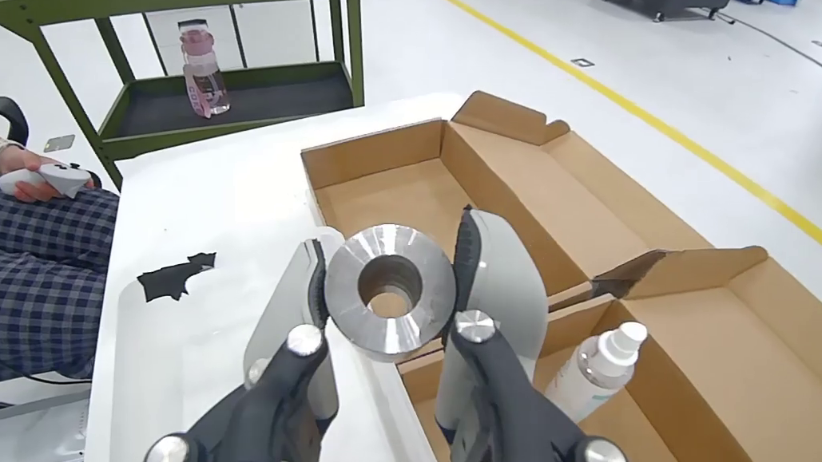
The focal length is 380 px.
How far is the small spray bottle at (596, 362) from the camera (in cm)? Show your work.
Real size ≈ 3.9 cm
Edge pixels: (579, 345), (621, 387)
Size in pixels = sqrt((621 - 579)^2 + (387 - 345)^2) = 59 px
Depth = focal length * real size / size in pixels = 380 * 3.9 / 59 = 25.1 cm
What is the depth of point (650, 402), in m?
0.32
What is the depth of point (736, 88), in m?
2.19
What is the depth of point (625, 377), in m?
0.26
